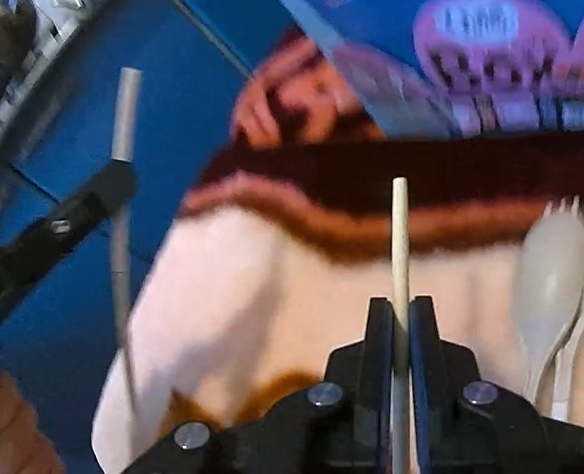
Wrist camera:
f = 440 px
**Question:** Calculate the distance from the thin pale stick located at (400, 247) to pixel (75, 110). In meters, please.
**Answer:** The distance of the thin pale stick located at (400, 247) from pixel (75, 110) is about 0.663 m.

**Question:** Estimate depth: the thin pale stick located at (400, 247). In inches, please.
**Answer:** The thin pale stick located at (400, 247) lies at roughly 5.1 in from the camera.

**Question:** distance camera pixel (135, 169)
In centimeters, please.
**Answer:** The depth of pixel (135, 169) is 71.2 cm.

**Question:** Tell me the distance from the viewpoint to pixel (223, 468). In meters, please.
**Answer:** The distance between the lens and pixel (223, 468) is 0.071 m.

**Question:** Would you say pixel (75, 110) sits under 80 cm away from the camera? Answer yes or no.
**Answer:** Yes.

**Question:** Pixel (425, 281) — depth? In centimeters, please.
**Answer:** The camera is separated from pixel (425, 281) by 17.3 cm.

